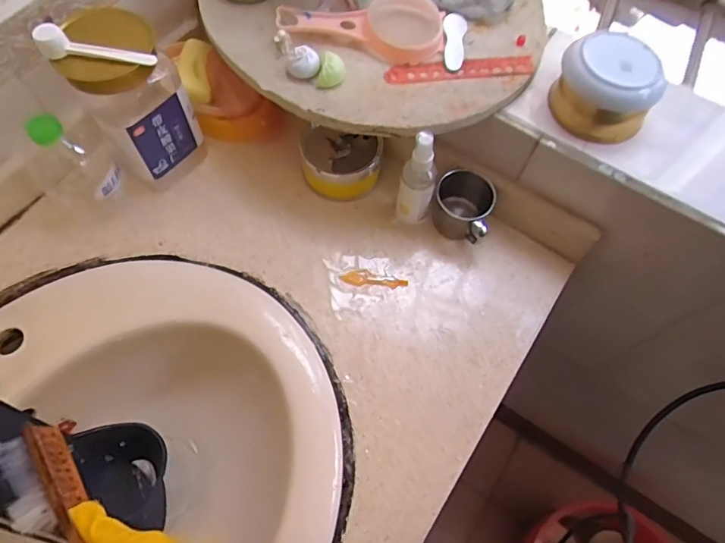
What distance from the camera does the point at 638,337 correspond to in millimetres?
731

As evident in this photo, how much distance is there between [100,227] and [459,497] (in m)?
1.110

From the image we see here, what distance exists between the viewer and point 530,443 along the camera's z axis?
4.215 ft

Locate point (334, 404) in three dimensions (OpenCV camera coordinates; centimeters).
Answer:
(-2.9, 13.7, 49.9)

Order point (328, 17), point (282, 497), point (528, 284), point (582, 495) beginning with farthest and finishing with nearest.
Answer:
point (582, 495) → point (528, 284) → point (328, 17) → point (282, 497)

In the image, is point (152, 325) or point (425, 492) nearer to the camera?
point (425, 492)

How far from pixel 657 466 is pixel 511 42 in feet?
2.849

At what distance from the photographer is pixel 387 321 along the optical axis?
21.37 inches

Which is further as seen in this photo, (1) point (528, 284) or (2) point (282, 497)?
(1) point (528, 284)

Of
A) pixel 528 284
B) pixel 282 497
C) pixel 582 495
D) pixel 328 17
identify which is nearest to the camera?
pixel 282 497

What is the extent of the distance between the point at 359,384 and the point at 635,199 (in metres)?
0.348

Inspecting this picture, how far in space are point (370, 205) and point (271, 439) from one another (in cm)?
29.9

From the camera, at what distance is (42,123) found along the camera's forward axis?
0.489 metres

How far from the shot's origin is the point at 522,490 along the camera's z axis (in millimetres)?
1271

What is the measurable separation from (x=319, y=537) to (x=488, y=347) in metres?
0.258

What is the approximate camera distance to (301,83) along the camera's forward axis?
497 millimetres

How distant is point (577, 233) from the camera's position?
0.558 meters

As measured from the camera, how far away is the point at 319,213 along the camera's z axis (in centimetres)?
60.4

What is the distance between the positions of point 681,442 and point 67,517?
890 mm

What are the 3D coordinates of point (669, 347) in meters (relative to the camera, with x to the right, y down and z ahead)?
(0.452, 0.112, 0.712)

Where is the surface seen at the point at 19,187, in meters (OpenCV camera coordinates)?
(-0.405, -0.099, 0.570)

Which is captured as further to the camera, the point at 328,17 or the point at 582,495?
the point at 582,495

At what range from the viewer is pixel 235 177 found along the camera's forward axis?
2.028ft
